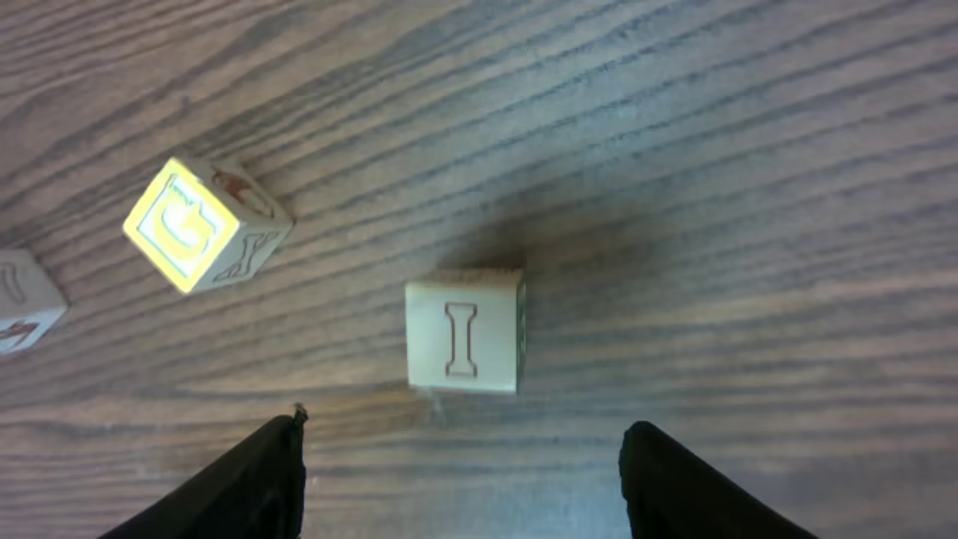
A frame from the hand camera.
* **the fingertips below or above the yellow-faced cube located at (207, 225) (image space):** Below.
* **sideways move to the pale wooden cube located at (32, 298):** 0.16 m left.
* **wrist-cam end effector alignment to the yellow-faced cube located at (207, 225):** 0.08 m left / 0.02 m up.
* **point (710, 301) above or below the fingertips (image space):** Above.
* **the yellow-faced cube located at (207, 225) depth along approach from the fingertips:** 0.06 m.
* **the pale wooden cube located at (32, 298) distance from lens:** 0.18 m.
